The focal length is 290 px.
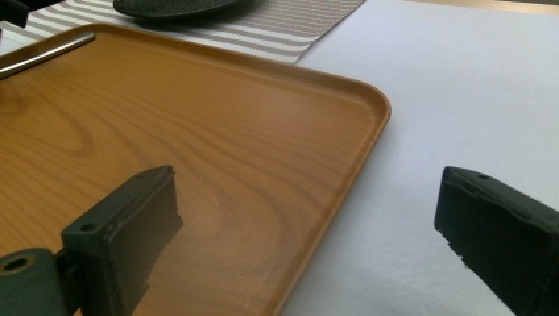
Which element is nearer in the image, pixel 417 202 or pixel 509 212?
pixel 509 212

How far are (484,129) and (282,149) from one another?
0.131m

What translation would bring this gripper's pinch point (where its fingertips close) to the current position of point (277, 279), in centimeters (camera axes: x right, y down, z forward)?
(-0.9, 4.5, 1.4)

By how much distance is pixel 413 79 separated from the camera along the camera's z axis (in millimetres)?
227

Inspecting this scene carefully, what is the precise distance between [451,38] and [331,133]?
17.9 cm

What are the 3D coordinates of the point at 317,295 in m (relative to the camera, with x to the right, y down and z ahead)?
(0.017, 0.059, 0.122)

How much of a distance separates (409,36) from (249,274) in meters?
0.266

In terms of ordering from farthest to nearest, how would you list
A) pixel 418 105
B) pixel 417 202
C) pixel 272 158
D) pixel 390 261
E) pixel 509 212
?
1. pixel 418 105
2. pixel 272 158
3. pixel 417 202
4. pixel 390 261
5. pixel 509 212

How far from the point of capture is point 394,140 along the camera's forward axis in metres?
0.182

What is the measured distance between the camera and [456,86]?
0.709ft

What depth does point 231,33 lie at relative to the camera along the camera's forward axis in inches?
12.33

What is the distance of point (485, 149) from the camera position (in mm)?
171

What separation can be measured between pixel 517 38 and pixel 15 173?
41.2 centimetres

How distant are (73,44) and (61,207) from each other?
0.241 metres

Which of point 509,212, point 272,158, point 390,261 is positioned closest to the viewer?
point 509,212

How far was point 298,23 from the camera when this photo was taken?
12.46 inches

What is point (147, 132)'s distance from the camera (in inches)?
7.97

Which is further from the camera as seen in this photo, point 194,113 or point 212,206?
point 194,113

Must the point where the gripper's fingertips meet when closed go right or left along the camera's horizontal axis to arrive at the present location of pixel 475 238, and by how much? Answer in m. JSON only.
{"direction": "right", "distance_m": 0.047}

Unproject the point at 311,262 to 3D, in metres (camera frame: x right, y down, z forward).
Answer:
(0.016, 0.048, 0.133)

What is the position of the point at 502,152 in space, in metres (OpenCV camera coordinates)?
(0.134, -0.004, 0.169)

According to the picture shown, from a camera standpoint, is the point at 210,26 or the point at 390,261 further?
the point at 210,26

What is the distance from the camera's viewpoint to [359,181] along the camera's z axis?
0.162 meters

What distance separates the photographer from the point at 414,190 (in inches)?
6.12

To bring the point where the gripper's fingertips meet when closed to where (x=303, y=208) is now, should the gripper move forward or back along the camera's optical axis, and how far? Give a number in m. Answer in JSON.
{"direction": "forward", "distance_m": 0.037}

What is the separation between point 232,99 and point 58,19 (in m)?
0.354

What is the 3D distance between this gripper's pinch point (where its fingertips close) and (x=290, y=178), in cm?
5.2
